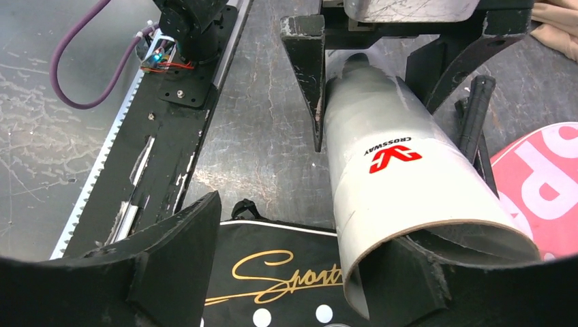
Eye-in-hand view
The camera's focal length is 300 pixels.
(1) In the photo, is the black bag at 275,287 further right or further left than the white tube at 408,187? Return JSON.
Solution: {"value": "left"}
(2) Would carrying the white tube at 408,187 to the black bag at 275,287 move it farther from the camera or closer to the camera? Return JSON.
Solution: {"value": "farther"}
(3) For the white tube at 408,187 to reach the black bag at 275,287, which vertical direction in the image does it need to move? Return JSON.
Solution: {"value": "down"}
